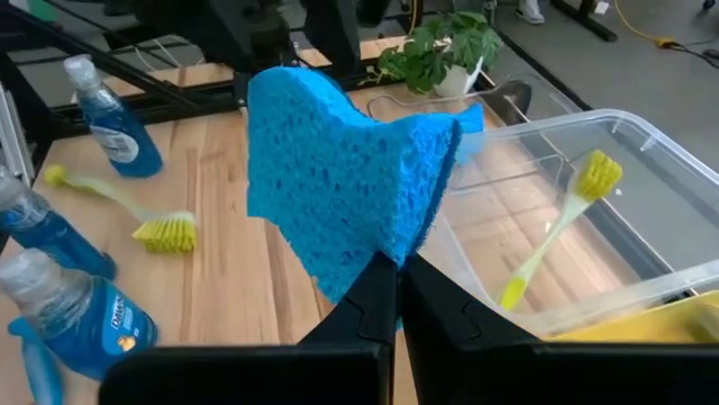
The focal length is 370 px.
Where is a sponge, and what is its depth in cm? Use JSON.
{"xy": [343, 186], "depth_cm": 10.9}
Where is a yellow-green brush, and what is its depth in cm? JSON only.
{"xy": [556, 232], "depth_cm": 38.1}
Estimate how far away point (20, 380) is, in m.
0.35
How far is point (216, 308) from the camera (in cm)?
39.6
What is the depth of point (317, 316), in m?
0.39
